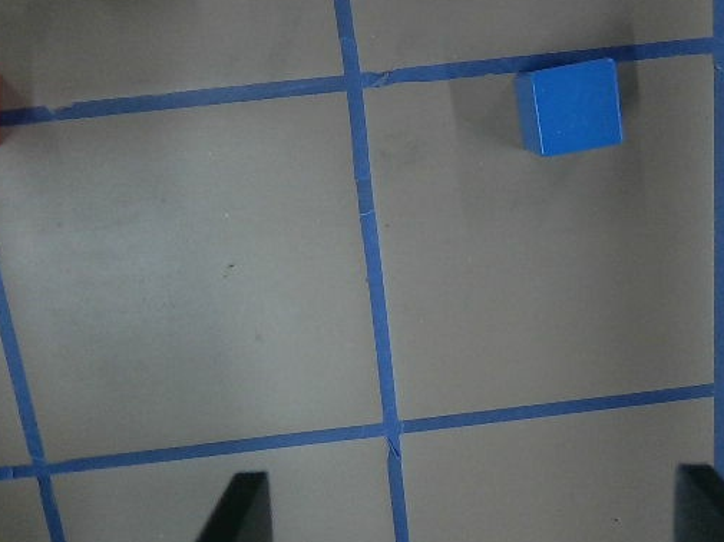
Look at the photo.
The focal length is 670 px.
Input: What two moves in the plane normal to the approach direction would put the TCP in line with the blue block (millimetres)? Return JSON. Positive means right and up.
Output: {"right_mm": 71, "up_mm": 115}
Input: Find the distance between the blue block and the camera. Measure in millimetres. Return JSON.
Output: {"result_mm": 380}
